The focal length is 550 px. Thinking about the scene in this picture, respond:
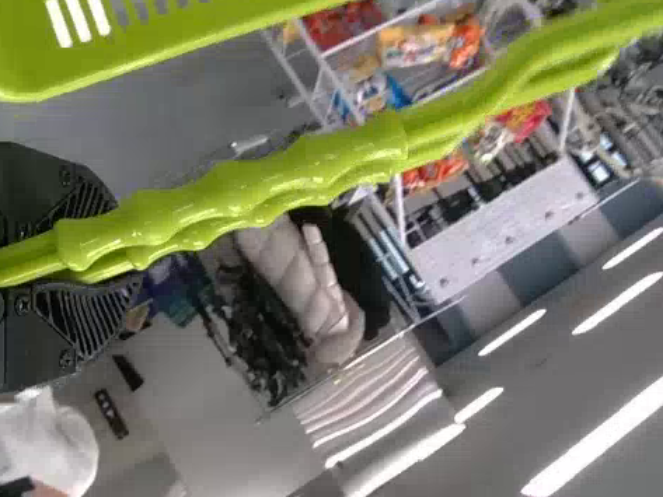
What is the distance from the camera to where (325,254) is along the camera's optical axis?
3526 mm

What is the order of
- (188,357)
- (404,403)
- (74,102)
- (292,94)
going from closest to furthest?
(74,102)
(292,94)
(404,403)
(188,357)

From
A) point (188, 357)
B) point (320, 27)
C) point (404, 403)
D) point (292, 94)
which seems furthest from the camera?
point (188, 357)

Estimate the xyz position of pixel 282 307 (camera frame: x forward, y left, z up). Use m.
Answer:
(3.629, 0.326, -0.391)

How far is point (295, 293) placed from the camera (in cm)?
358.5

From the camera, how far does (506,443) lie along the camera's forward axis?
4.20 m

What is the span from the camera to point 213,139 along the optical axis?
3.23 meters

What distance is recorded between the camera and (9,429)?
1.84 metres

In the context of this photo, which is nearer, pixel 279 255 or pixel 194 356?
pixel 279 255

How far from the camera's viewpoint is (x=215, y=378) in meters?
4.90

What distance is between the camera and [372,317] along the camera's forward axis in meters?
3.59

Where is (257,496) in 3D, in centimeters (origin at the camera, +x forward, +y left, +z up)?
(478.2, 66.0, -220.7)

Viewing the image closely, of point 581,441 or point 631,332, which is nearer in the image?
point 581,441

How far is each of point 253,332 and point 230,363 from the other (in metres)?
0.41

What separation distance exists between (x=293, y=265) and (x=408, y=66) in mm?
1849

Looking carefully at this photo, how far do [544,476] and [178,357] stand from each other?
10.336 ft

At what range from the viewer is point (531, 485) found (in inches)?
125.42

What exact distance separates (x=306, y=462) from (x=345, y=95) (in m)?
3.98

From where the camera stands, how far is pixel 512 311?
9436mm

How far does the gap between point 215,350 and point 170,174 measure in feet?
7.03

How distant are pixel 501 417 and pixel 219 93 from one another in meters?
3.68

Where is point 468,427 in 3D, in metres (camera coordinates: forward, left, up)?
(5.089, -1.265, -1.661)

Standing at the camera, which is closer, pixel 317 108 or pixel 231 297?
pixel 317 108
